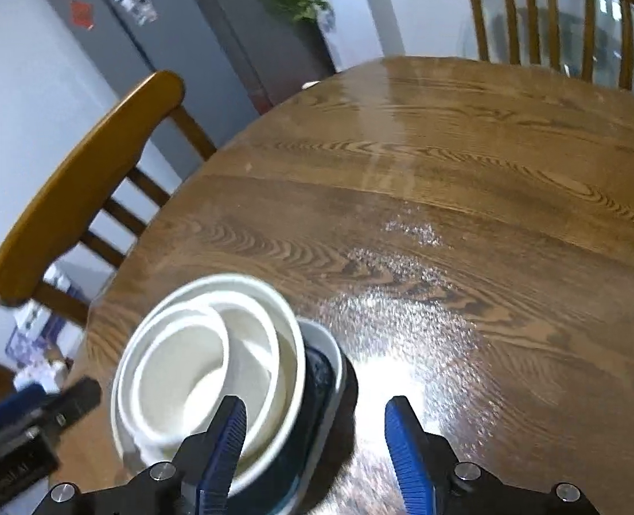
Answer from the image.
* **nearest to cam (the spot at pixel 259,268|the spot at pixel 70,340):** The spot at pixel 259,268.
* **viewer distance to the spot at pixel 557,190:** 258 millimetres.
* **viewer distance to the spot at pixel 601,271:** 202 millimetres.
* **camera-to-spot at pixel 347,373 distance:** 226 millimetres.
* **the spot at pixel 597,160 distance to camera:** 262 millimetres.
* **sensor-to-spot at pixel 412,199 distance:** 301 millimetres.
